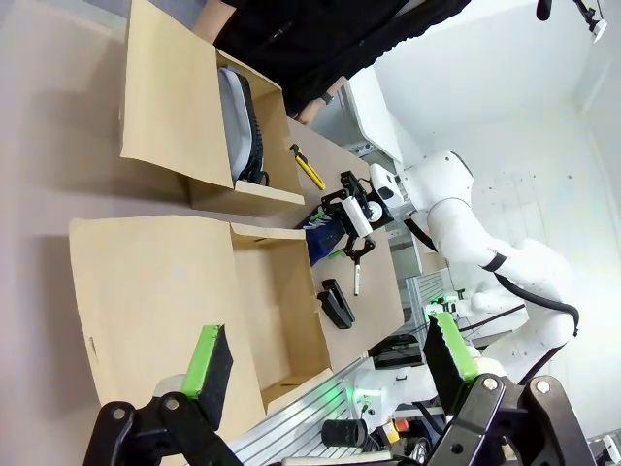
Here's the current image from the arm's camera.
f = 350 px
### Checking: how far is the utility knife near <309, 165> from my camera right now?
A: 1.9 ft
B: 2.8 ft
B

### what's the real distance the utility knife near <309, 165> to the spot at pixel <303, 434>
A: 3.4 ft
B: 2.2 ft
B

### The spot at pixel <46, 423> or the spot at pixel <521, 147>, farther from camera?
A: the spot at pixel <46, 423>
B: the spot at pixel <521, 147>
B

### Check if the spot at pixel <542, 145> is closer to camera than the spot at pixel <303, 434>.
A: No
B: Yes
A

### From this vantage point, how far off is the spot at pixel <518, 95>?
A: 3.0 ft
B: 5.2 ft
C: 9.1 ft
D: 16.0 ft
C

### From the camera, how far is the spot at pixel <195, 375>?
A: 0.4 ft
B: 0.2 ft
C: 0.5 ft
A

